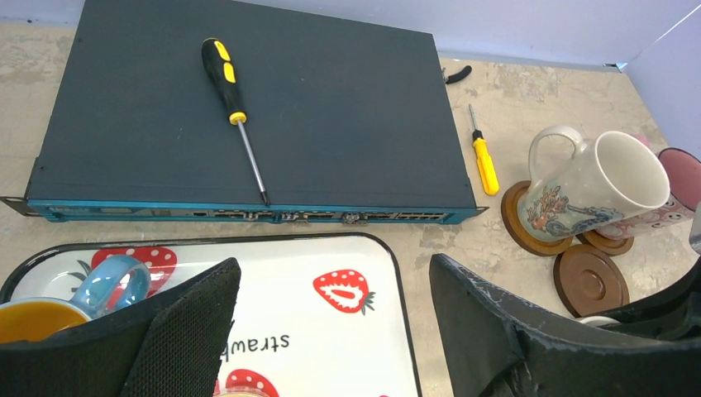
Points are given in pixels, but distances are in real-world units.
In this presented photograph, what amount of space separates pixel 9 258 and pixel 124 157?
130 mm

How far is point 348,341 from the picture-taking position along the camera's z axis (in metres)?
0.36

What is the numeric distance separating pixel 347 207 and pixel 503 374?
0.992 feet

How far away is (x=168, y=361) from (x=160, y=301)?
0.02m

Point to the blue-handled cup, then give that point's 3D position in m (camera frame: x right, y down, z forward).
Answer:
(107, 285), at (-0.168, 0.057, 0.238)

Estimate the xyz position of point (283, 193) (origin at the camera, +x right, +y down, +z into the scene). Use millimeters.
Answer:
(-73, -9, 363)

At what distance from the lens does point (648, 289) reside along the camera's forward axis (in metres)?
0.50

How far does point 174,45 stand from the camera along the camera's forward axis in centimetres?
39.8

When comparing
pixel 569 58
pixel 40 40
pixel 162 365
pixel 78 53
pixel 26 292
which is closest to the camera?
pixel 162 365

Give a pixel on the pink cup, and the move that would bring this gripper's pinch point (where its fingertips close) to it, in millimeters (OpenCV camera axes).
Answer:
[682, 174], offset (404, -59, 278)

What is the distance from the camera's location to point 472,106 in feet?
1.82

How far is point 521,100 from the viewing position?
0.59 m

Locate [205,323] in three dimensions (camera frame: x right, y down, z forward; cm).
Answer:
(-4.7, 3.8, 11.0)

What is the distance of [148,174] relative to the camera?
1.091 ft

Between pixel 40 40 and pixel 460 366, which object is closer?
pixel 460 366

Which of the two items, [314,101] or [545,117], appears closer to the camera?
[314,101]

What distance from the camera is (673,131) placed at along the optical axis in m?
0.68

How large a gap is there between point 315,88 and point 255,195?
15.9 centimetres

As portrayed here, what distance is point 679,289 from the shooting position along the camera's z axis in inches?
9.52

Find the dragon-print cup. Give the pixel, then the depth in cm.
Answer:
(595, 186), 36.1 cm

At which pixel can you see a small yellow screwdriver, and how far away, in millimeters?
[485, 165], 492 millimeters
